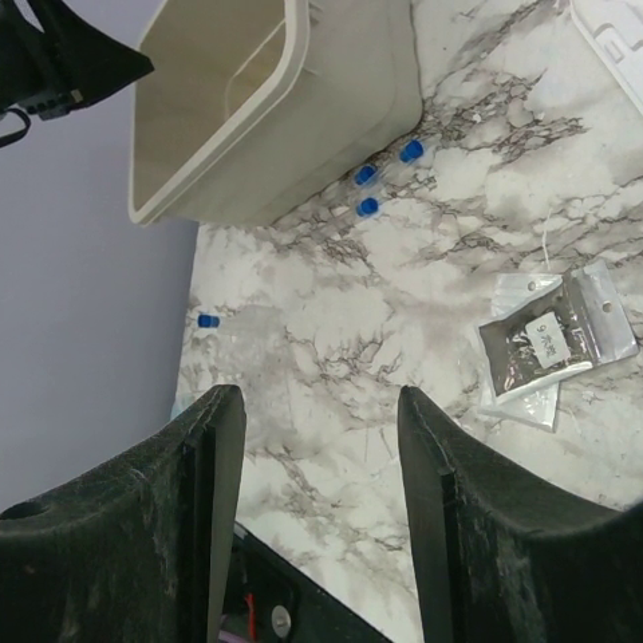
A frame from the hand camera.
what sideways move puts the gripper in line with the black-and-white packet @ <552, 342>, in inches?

5.3 in right.

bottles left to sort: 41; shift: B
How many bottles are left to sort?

41 bottles

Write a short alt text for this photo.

A black two-fingered gripper hovers over a marble-patterned surface with clear plastic bottles, small packets and a large pale bin.

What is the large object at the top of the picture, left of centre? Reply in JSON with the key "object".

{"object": "beige plastic bin"}

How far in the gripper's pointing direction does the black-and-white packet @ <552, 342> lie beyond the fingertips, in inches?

5.3 in along the approach axis.

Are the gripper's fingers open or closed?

Open

